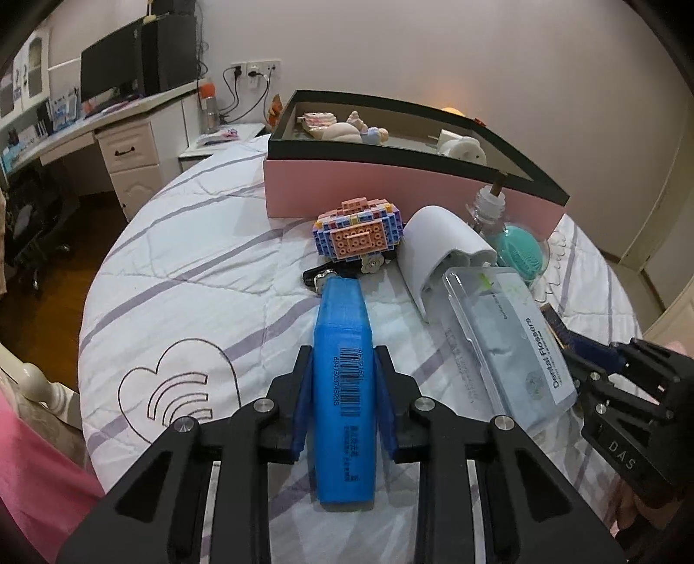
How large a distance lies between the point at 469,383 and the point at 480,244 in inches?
2.77

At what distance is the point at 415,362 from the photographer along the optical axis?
122 mm

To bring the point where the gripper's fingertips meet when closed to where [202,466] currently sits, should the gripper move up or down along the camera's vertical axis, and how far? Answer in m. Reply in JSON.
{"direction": "down", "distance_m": 0.017}

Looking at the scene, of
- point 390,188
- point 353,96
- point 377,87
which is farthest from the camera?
point 377,87

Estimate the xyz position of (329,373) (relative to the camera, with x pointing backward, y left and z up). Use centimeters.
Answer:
(-10.0, 0.4, -3.4)

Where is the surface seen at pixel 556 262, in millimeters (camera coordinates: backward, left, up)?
(-199, -214, 23)

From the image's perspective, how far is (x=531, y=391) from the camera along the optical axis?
84mm

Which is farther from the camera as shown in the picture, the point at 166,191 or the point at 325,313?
the point at 166,191

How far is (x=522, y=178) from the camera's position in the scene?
0.169 metres

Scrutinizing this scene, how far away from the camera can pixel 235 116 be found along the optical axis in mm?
1075

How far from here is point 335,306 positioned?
12.0cm

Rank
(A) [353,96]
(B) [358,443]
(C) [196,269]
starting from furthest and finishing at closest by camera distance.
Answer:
(A) [353,96], (C) [196,269], (B) [358,443]

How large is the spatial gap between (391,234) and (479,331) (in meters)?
0.068

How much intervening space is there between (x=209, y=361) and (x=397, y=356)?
8.9 cm

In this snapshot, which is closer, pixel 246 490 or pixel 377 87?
pixel 246 490

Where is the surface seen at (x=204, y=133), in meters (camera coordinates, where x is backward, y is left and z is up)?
(-1.011, 0.649, 0.729)

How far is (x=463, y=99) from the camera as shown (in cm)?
99.7

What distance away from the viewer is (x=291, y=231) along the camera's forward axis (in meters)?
0.176

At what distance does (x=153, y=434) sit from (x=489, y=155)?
44.2 centimetres

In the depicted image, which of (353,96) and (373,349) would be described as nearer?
(373,349)

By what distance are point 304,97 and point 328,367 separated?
1.155 ft

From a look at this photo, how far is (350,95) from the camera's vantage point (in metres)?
0.302

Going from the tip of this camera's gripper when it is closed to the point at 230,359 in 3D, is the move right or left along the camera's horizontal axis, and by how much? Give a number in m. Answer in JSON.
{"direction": "left", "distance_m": 0.050}

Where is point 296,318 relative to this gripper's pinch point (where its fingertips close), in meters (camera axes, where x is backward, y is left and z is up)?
(-0.002, 0.022, 0.019)

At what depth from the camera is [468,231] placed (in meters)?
0.127

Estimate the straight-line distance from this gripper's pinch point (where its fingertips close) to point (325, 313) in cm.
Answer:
2.7

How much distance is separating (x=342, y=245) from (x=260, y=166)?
16.1cm
